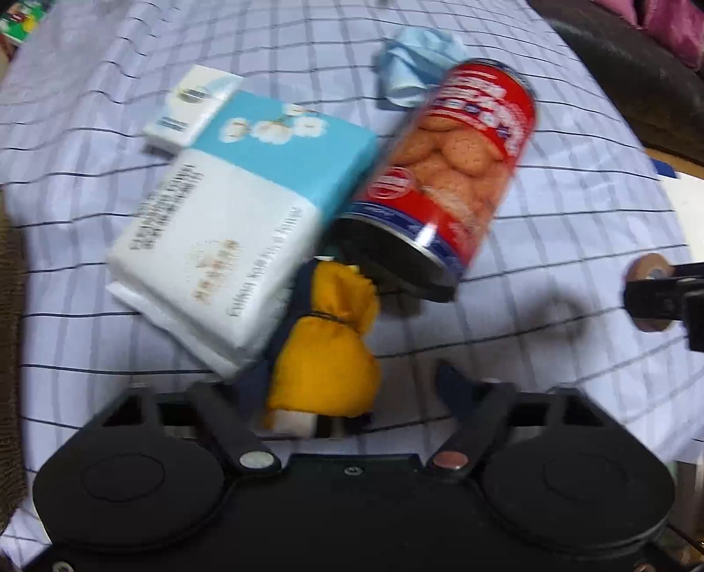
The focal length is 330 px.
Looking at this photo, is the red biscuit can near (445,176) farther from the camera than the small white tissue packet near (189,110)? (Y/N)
N
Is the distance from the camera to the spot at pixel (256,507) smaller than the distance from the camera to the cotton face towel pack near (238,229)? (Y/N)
Y
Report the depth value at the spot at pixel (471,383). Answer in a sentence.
The distance from the camera to the spot at pixel (471,383) is 10.9 cm.
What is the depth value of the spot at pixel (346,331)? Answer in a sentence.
The distance between the lens and the spot at pixel (346,331) is 14.6 cm.
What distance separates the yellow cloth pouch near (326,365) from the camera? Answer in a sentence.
From the lens, the yellow cloth pouch near (326,365) is about 13.7 cm away.
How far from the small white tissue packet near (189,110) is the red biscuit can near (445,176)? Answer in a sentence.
The small white tissue packet near (189,110) lies at a distance from the red biscuit can near (445,176) of about 18.5 cm.
